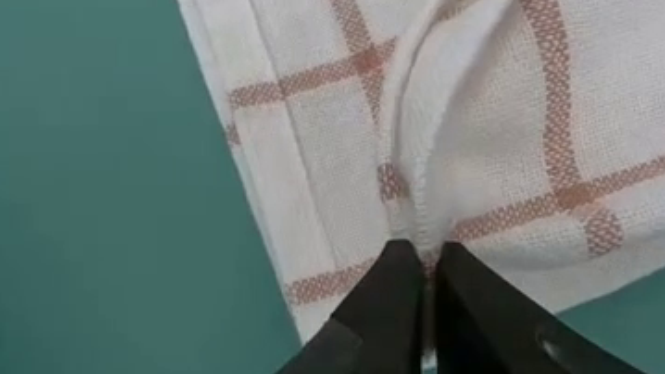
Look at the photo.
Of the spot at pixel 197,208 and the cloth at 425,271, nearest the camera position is the cloth at 425,271.
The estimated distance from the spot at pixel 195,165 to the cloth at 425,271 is 9.0 cm.
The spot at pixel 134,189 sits 16.6 cm from the camera.
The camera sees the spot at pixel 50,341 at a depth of 16.6 cm.
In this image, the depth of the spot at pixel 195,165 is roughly 16.5 cm.
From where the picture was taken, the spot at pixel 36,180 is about 16.7 cm away.
